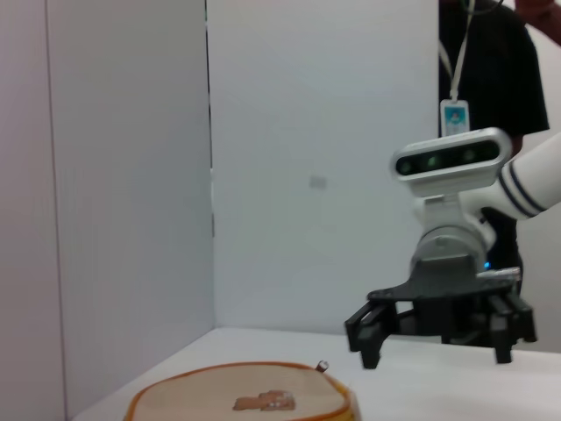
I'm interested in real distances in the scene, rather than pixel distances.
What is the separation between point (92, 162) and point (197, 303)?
0.357 meters

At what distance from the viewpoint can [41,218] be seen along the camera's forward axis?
60.2 cm

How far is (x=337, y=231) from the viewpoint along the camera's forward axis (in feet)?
3.098

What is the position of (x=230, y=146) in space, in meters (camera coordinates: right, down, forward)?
(-0.082, -0.123, 0.997)

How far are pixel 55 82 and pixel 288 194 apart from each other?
1.499 feet

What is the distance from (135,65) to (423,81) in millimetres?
463

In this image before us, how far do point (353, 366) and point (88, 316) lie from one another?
1.235 ft

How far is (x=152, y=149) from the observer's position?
819 mm

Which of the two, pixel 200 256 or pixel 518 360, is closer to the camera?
pixel 518 360

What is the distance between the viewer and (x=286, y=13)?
0.954m

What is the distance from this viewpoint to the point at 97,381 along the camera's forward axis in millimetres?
688

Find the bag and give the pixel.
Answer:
[237, 399]

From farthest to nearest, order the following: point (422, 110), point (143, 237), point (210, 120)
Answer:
point (210, 120) > point (422, 110) > point (143, 237)

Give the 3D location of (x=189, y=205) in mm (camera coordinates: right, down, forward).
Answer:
(-147, -12, 926)

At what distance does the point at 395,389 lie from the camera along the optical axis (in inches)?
27.34

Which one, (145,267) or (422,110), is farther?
(422,110)

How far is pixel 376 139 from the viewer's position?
0.919 m

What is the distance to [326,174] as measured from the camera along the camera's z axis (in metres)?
0.947
